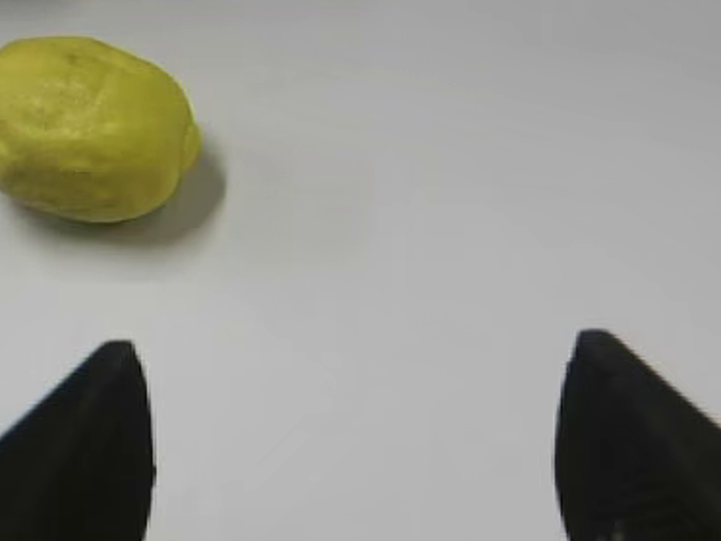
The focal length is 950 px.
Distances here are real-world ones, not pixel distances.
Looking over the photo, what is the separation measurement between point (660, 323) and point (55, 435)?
29.0 centimetres

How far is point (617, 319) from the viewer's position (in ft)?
1.144

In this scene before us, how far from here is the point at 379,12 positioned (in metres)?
0.408

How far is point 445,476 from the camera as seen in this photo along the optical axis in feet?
1.064

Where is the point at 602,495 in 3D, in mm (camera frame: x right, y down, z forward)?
(26, 24, 105)

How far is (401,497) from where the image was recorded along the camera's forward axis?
321mm

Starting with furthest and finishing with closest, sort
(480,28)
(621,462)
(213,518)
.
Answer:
1. (480,28)
2. (213,518)
3. (621,462)

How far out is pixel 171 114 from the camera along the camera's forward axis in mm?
330

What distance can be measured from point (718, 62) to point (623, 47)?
40 millimetres

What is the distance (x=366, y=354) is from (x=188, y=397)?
0.211ft

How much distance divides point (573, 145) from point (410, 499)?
15.6 cm

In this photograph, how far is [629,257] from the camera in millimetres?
359

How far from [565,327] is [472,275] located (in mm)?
39

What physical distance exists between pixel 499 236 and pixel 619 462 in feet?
0.878

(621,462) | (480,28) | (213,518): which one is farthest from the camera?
(480,28)

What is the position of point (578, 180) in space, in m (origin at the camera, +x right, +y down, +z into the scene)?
(0.087, -0.036, 0.373)

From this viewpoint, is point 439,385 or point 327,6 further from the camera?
point 327,6

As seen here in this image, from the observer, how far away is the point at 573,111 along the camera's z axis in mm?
387

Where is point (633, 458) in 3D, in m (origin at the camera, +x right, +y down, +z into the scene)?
(0.027, 0.019, 0.095)

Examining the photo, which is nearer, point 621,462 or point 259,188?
point 621,462

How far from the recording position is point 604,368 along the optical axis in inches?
4.22

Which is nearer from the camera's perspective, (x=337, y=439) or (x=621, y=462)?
(x=621, y=462)

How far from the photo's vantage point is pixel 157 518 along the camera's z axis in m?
0.318
